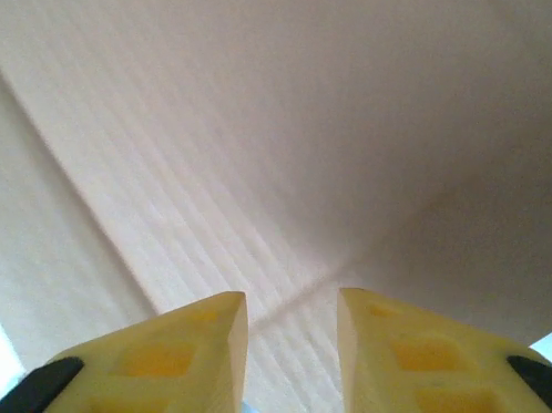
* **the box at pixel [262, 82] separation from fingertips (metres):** 0.086
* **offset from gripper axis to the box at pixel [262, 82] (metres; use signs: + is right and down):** [-0.010, -0.025]
